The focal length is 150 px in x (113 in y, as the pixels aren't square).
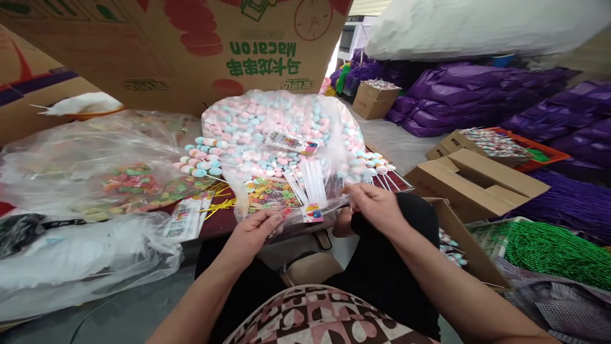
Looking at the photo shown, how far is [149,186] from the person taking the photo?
350 millimetres

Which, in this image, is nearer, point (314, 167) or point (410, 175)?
point (314, 167)

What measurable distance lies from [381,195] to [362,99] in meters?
2.060

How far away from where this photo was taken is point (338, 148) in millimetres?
426

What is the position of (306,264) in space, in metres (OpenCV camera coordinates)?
(0.009, 0.360, 0.440)

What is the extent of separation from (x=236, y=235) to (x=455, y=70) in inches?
83.26

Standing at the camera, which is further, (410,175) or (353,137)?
(410,175)

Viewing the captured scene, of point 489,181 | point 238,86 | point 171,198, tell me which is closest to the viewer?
point 171,198

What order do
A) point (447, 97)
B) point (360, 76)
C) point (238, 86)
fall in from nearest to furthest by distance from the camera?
point (238, 86)
point (447, 97)
point (360, 76)

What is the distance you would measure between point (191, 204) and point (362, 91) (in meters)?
2.141

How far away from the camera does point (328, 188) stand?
395mm

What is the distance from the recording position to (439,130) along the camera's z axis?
1555 mm

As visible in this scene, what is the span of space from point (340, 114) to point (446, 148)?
4.126 ft

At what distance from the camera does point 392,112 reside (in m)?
1.823

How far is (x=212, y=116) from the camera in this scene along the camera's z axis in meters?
0.425

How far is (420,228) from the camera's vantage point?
29.5 cm

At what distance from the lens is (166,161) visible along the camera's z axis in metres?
0.369

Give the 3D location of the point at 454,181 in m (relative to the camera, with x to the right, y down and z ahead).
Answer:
(0.863, 0.068, 0.851)

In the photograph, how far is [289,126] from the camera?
45.4 cm

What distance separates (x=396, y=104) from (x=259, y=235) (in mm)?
2252

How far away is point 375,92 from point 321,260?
2003 millimetres

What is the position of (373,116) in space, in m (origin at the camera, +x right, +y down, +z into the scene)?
(0.879, -0.927, 1.879)

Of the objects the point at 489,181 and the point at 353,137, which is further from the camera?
the point at 489,181
